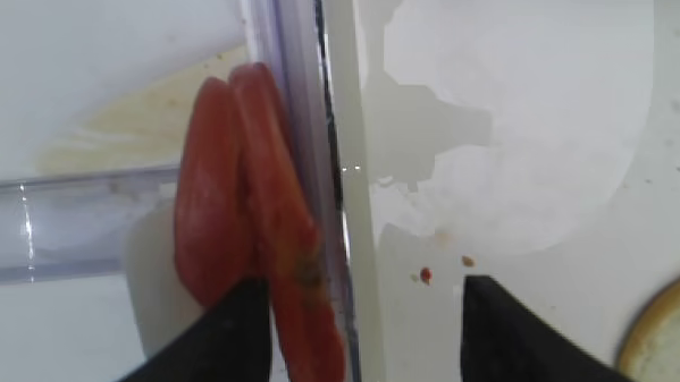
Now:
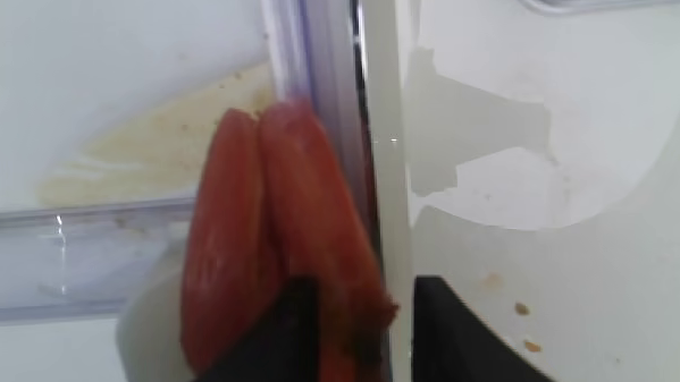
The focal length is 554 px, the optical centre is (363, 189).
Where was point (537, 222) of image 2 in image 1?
[477, 184]
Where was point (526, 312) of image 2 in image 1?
[471, 263]
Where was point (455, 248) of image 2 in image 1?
[408, 208]
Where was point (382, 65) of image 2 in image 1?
[342, 47]
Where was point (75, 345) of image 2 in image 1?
[68, 304]
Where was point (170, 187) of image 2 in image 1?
[159, 156]
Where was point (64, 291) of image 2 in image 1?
[60, 252]
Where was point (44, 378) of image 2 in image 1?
[39, 336]
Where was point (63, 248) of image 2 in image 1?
[60, 213]
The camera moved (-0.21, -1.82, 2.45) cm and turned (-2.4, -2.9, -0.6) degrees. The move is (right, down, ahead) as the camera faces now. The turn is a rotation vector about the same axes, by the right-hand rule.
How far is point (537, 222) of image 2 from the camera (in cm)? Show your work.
Same point in image 1: (477, 184)
Lens distortion: small
Without the rotation = (477, 184) rotated by (2.4, 2.9, 0.6) degrees = (507, 162)
Parallax in y = 162 - 222 = -60 px
Pixels from centre = 162 - 189 = -27 px
Depth = (focal length * move down - pixels from centre * move ahead) / parallax = (554 * (-1.82) - (-27) * 2.45) / (-60) = (-1008.28 - (-66.15)) / (-60) = -942.13 / (-60) = 15.7 cm
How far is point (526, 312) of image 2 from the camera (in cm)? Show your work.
Same point in image 1: (471, 263)
Lens distortion: small
Without the rotation = (471, 263) rotated by (2.4, 2.9, 0.6) degrees = (499, 241)
Parallax in y = 241 - 312 = -71 px
Pixels from centre = 241 - 189 = 52 px
Depth = (focal length * move down - pixels from centre * move ahead) / parallax = (554 * (-1.82) - 52 * 2.45) / (-71) = (-1008.28 - 127.4) / (-71) = -1135.68 / (-71) = 16.0 cm
